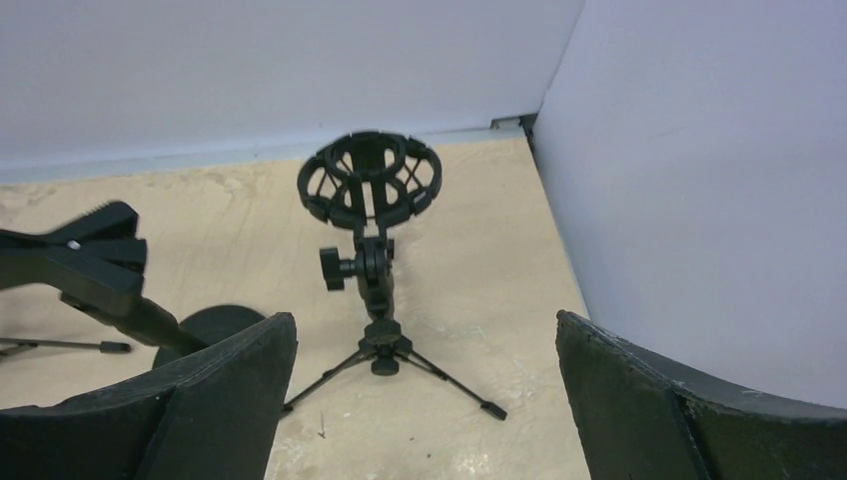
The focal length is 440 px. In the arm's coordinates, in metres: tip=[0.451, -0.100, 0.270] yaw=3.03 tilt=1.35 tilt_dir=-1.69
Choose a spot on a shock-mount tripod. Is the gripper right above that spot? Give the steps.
Shock-mount tripod: pixel (378, 159)
Where the gripper would land: (420, 430)
Error right in the image: about -0.030 m
Error up in the image: about 0.142 m
Image right, in the arm's axes = (cos(yaw), sin(yaw)) = (cos(3.03), sin(3.03)) = (-0.994, 0.111)
Image up, in the arm's axes = (-sin(yaw), cos(yaw)) = (-0.111, -0.994)
Move = error right * image right + error up * image up = -0.030 * (-0.994, 0.111) + 0.142 * (-0.111, -0.994) = (0.014, -0.144) m
Goal = tip + move = (0.451, -0.100) + (0.014, -0.144) = (0.465, -0.244) m
Length of the move = sqrt(0.014^2 + (-0.144)^2) = 0.145 m
Lined up (within 0.02 m)? 0.145 >= 0.02, so no
